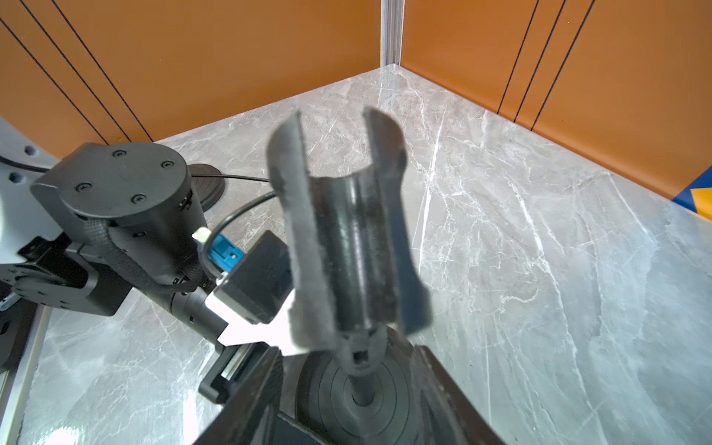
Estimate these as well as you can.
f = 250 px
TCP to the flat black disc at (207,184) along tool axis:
29 centimeters.
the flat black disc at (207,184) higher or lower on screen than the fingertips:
Higher.
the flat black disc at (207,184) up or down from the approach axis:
Down.
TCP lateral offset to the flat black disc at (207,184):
Left by 21 centimeters.
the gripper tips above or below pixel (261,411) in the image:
Above.
